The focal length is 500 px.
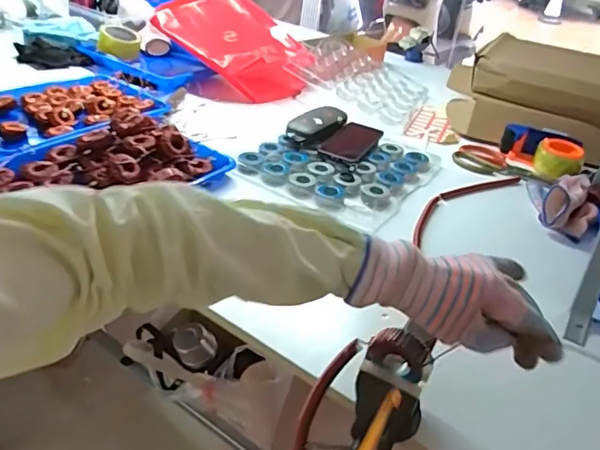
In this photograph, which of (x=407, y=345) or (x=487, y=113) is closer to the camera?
(x=407, y=345)

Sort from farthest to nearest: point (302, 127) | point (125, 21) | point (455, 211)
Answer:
point (125, 21) → point (302, 127) → point (455, 211)

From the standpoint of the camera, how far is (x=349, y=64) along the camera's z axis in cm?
121.5

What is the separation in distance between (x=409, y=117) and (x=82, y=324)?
946mm

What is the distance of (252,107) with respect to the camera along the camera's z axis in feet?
3.60

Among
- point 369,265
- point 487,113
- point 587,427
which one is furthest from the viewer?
point 487,113

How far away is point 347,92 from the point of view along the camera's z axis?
1.10 m

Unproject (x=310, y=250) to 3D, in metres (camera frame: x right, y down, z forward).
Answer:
(0.008, 0.018, 0.353)

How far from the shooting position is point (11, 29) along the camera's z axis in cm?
136.0

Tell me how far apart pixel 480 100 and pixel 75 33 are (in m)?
0.98

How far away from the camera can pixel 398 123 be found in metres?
1.08

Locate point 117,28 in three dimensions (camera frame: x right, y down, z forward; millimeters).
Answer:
(-447, -484, 1233)

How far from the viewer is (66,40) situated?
47.72 inches

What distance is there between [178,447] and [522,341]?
3.288 feet

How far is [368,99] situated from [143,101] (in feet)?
1.58

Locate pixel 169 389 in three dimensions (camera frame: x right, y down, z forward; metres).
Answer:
(-0.267, 0.335, 1.023)

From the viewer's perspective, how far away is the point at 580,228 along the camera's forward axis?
0.78m

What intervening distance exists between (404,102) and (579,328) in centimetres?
70.8

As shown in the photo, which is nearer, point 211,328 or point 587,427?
point 587,427

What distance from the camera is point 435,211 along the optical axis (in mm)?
807

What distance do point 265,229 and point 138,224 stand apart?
3.26 inches

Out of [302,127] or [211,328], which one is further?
[211,328]

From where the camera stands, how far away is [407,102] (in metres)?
1.17
